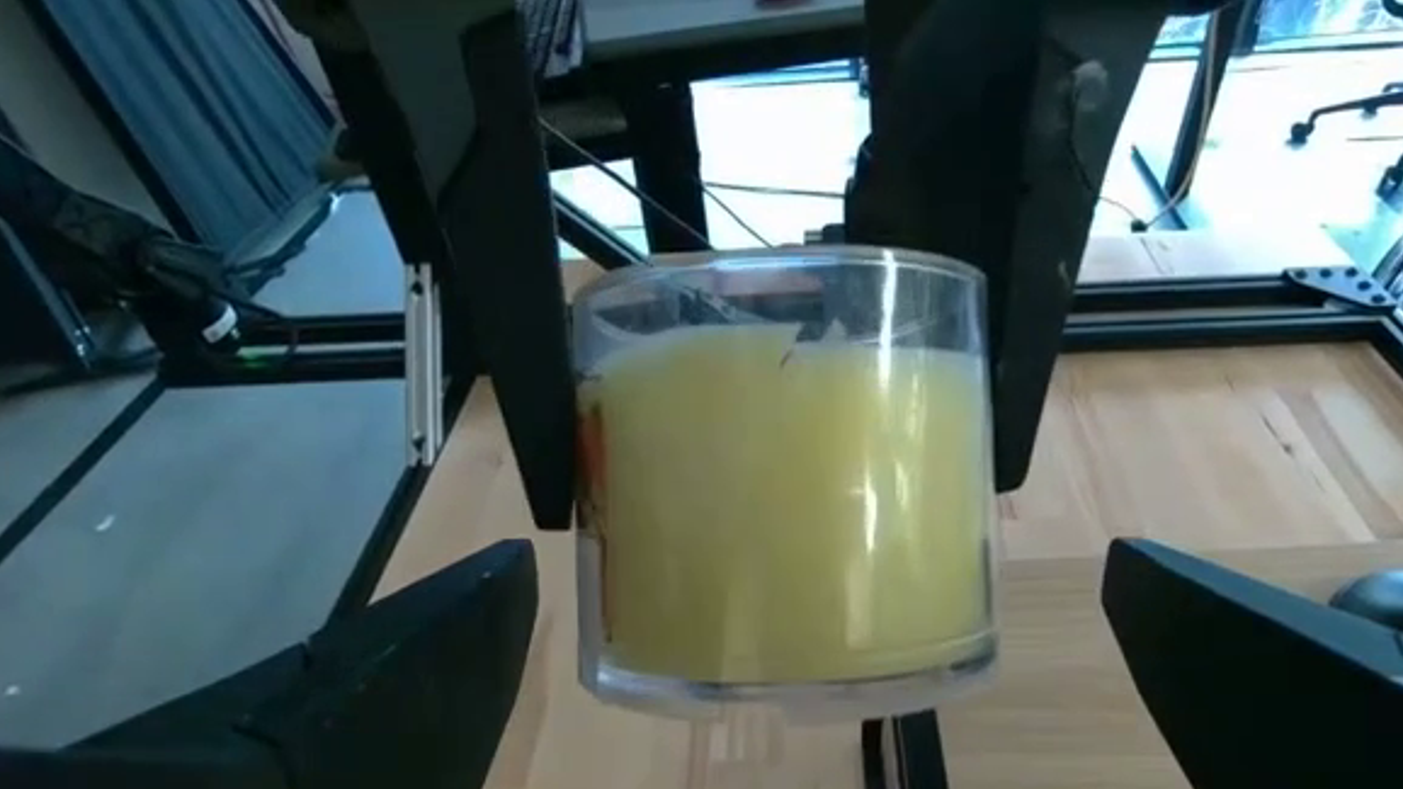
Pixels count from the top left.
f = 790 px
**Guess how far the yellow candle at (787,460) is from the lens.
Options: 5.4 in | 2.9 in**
2.9 in

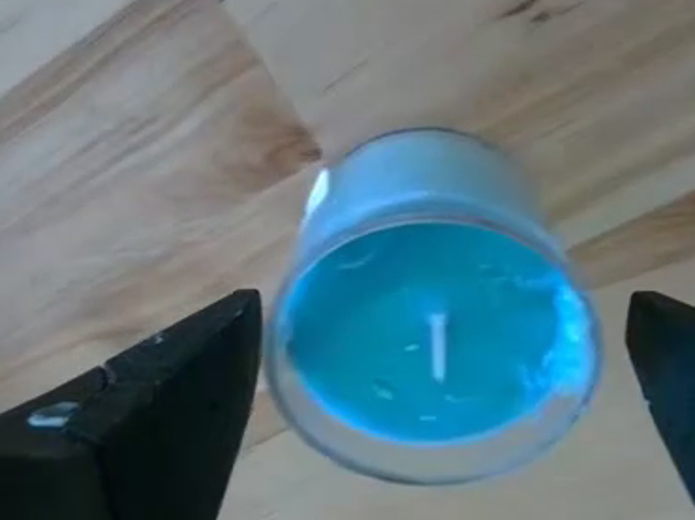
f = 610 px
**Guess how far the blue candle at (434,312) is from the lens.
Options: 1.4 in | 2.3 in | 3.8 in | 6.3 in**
3.8 in

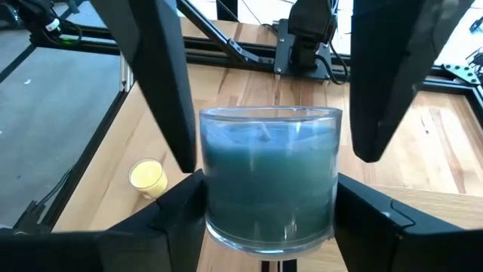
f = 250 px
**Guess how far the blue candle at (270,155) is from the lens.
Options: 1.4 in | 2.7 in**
2.7 in

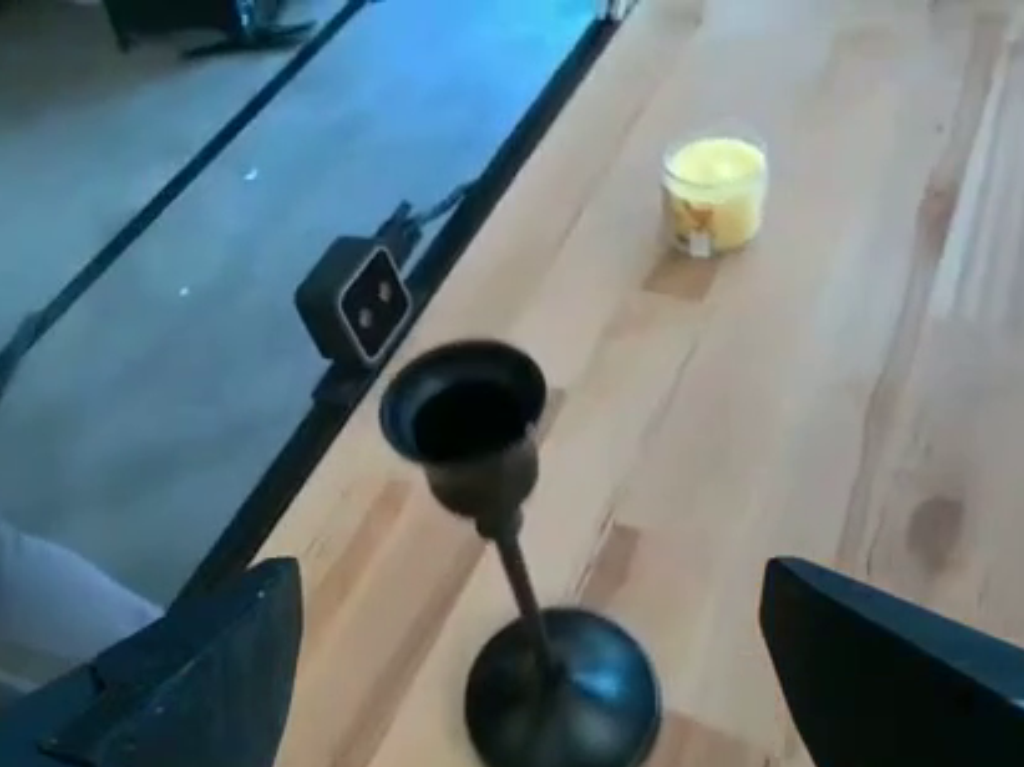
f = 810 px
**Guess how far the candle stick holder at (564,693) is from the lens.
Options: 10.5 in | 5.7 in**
10.5 in

